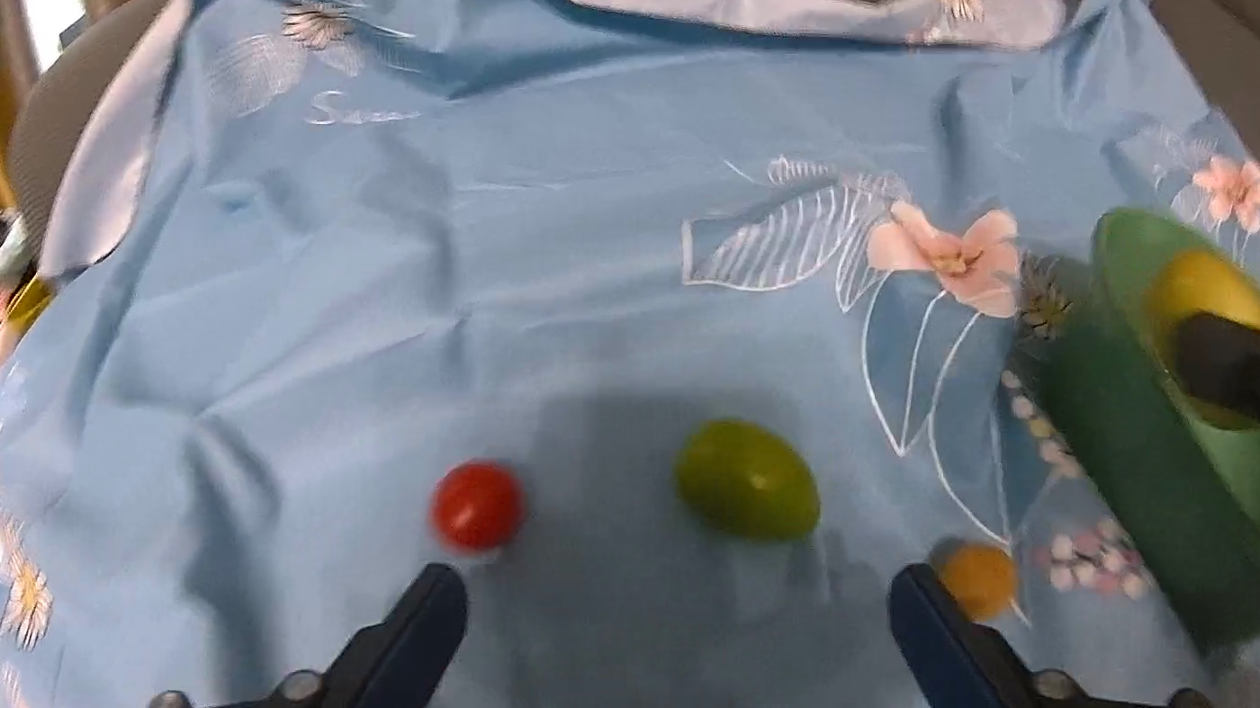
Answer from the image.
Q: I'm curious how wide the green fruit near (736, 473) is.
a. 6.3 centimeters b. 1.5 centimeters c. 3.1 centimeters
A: c. 3.1 centimeters
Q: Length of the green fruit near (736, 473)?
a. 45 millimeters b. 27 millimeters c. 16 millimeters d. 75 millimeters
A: a. 45 millimeters
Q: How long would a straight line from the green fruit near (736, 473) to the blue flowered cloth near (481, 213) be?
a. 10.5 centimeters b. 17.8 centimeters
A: b. 17.8 centimeters
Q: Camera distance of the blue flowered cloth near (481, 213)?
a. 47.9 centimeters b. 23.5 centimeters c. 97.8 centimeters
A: b. 23.5 centimeters
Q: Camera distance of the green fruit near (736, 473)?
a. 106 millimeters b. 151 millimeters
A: b. 151 millimeters
